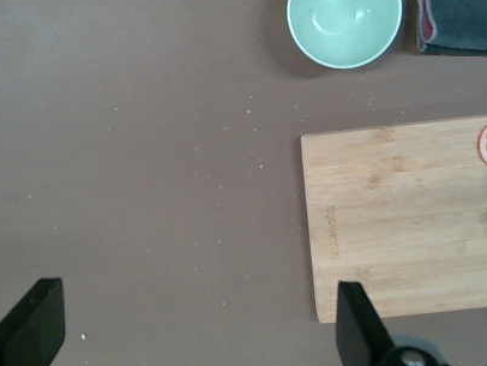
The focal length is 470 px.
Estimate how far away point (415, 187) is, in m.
0.55
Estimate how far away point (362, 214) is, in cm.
55.4
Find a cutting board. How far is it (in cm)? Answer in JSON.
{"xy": [407, 217], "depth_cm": 55.4}
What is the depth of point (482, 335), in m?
0.59
